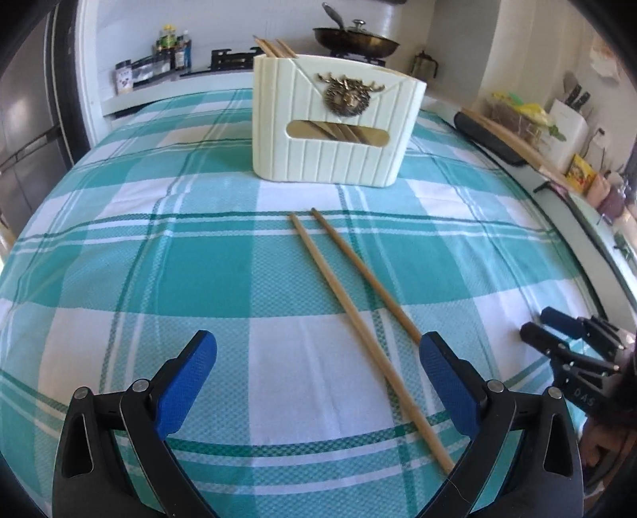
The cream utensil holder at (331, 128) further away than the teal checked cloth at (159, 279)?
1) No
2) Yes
2
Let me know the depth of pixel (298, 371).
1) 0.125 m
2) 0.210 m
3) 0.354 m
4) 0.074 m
1
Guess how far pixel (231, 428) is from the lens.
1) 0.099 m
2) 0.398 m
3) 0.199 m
1
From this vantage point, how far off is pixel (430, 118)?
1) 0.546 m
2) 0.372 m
1
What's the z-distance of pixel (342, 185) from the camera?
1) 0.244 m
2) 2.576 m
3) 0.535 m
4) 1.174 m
1
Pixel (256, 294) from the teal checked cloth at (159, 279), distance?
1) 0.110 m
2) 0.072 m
2
